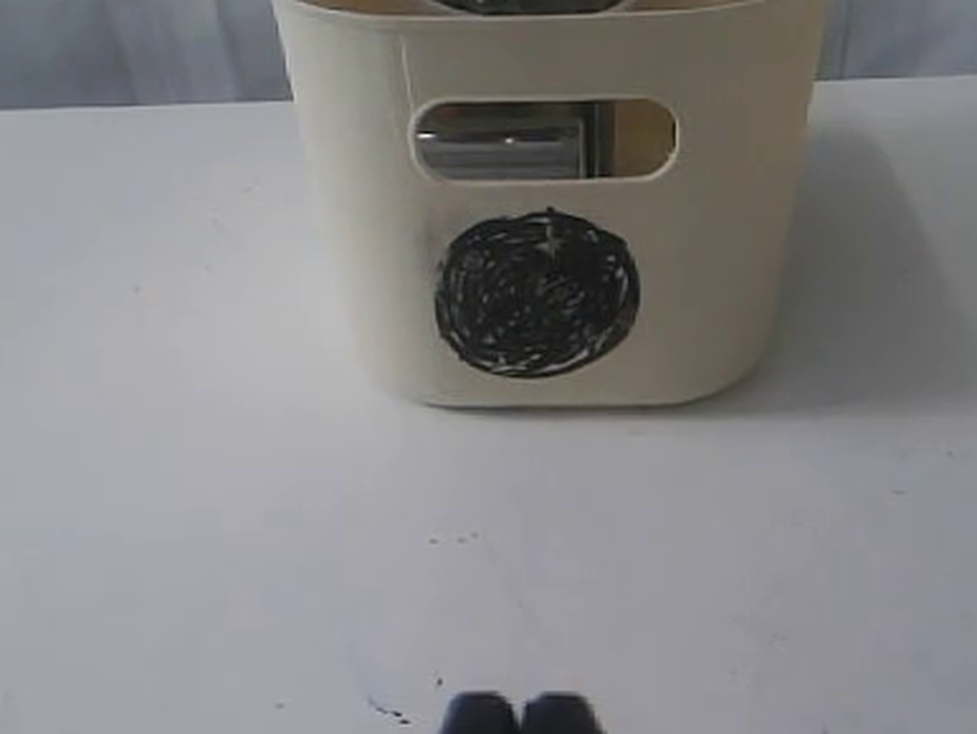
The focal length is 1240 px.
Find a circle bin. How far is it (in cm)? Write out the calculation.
Position in the image: (611, 282)
Edge pixels: (307, 154), (801, 154)
Span in pixels = 801 - 307 = 494 px
Physical span: about 15.7 cm
Distance = focal length * physical span / span in pixels = 1240 * 15.7 / 494 = 39.4 cm
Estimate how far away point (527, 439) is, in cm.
43.1
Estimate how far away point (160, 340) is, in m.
0.50
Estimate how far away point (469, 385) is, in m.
0.44
